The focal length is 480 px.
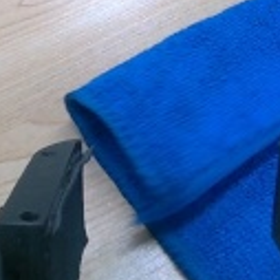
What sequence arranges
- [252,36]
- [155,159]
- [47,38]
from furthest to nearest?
[47,38] → [252,36] → [155,159]

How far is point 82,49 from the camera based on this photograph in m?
0.177

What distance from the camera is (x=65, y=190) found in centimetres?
8.4

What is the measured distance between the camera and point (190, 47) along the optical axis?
149mm

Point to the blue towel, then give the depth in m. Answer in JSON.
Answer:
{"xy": [181, 144], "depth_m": 0.131}

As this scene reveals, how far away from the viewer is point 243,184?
140 millimetres

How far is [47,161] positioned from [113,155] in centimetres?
4.4

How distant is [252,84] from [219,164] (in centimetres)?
3.1

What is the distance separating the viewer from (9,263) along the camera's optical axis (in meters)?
0.071

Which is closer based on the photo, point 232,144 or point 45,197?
point 45,197

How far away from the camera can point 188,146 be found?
13.3 centimetres

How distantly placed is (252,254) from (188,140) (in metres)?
0.038

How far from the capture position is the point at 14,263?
0.071 meters

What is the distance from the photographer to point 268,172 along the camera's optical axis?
0.144m

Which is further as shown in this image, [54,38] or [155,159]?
[54,38]

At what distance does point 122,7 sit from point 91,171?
7.7 cm

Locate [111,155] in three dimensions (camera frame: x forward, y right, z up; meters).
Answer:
(0.136, -0.008, -0.004)

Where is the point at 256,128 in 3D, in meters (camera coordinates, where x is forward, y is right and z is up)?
(0.141, 0.034, 0.003)
